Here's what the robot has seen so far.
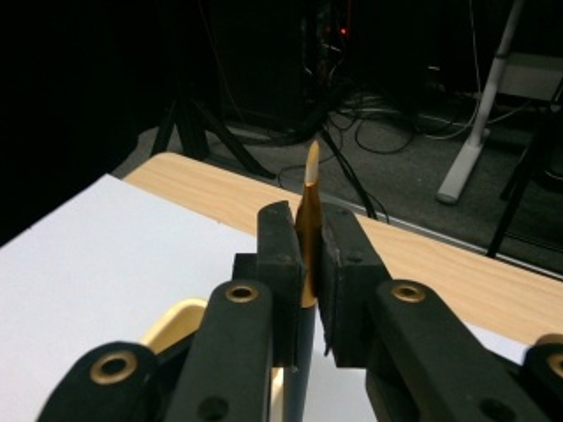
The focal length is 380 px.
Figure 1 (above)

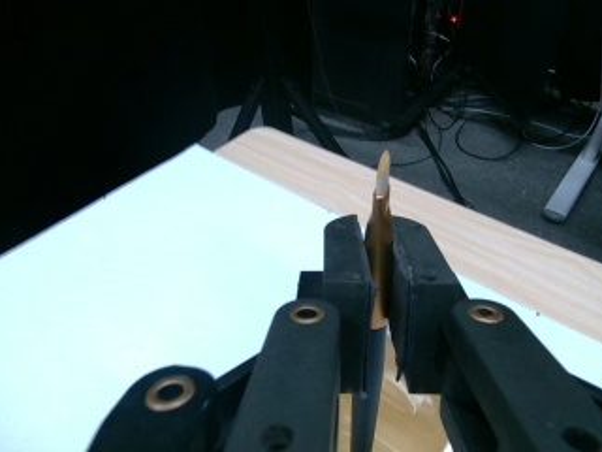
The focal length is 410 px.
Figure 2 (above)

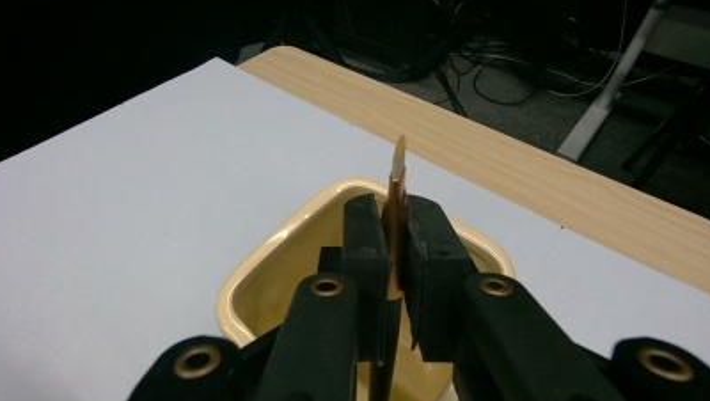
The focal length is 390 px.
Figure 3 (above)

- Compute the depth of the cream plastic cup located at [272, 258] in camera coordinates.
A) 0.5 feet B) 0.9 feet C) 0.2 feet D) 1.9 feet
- A
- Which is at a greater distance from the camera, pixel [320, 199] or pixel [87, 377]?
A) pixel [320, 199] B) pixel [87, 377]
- B
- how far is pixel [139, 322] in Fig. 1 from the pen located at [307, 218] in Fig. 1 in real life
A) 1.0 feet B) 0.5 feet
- A
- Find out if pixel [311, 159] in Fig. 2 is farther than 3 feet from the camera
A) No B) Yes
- A
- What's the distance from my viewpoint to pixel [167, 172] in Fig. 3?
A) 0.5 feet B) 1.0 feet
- B
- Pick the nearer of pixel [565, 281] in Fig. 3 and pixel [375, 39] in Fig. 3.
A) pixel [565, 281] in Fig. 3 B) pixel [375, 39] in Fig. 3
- A
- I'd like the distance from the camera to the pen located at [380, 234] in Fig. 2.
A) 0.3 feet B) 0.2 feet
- A
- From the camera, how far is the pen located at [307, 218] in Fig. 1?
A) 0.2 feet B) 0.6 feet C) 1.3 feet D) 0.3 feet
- D
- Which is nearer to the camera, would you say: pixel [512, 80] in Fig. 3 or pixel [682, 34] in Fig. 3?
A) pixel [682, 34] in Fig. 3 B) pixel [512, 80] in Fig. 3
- A
